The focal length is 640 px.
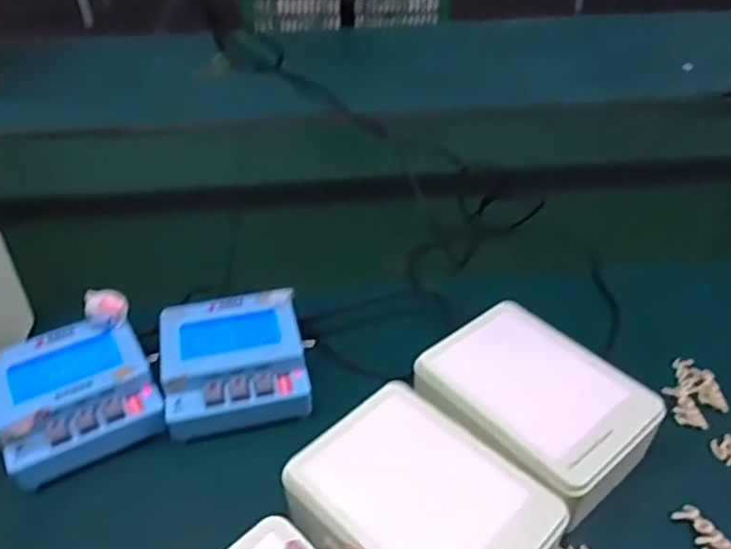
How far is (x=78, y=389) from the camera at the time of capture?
43.3 centimetres

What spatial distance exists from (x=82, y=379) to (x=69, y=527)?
98 mm

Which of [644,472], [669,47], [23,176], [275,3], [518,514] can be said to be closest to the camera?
[518,514]

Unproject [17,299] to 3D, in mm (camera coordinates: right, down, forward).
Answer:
(-279, 20, 511)

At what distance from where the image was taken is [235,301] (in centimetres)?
50.4

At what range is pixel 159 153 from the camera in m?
1.03

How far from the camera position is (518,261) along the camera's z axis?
0.65 meters

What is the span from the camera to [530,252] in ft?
2.14

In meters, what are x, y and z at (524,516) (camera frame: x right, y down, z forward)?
(0.088, 0.134, 0.353)

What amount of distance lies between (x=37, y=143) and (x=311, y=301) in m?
0.55

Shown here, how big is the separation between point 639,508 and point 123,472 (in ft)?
1.16

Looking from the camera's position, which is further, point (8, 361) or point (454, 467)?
point (8, 361)

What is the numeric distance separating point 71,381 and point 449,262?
0.35 meters

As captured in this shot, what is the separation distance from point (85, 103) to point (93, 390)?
723mm

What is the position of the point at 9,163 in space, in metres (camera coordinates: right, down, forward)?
(-0.525, -0.164, 0.938)

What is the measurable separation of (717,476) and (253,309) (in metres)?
0.35

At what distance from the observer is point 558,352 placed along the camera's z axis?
17.88 inches

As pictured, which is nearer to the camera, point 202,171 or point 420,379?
point 420,379

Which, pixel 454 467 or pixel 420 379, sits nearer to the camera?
pixel 454 467

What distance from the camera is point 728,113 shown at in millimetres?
1083

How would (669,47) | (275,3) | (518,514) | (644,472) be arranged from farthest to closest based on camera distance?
(275,3) > (669,47) > (644,472) > (518,514)

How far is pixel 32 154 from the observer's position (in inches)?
37.61

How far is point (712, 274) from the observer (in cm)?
65.2
